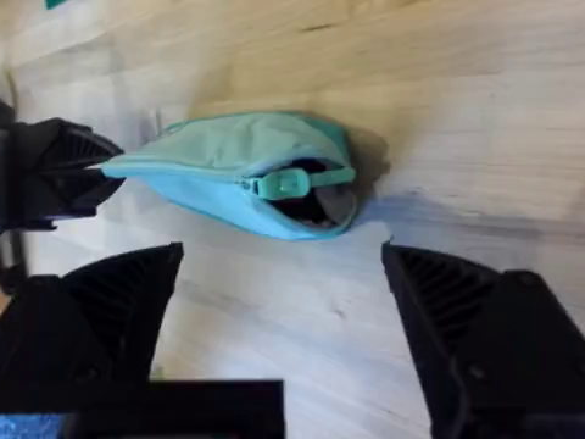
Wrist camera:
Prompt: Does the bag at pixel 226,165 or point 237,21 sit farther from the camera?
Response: It's point 237,21.

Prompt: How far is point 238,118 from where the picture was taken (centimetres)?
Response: Somewhere near 30.5 cm.

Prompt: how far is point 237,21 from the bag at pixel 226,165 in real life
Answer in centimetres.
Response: Straight line: 16.4 cm.

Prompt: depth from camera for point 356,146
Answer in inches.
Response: It's roughly 12.3 in from the lens.

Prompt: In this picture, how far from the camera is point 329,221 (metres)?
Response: It's about 0.277 m away.

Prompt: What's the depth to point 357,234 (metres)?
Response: The camera is 0.321 m from point 357,234.

